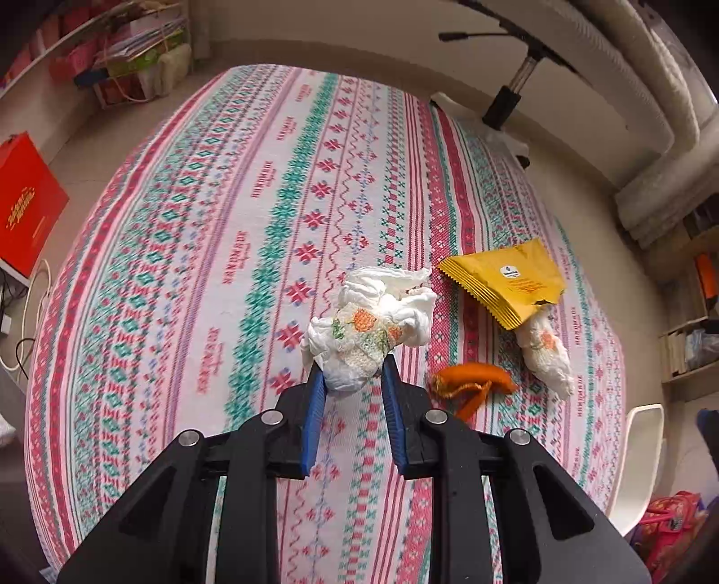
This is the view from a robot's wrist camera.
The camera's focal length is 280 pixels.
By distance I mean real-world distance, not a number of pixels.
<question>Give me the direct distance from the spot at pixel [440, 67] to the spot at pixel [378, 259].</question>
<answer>About 103.1 centimetres.</answer>
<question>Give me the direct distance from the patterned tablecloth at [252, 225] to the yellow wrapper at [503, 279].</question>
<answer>About 19.2 centimetres.</answer>
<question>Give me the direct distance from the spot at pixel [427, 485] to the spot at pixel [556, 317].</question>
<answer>About 19.2 centimetres.</answer>
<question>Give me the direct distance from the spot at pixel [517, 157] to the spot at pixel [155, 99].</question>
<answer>About 127.2 centimetres.</answer>
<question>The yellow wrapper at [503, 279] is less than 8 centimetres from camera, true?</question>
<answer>No</answer>
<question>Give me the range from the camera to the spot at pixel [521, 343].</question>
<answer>Looks like 18.2 centimetres.</answer>
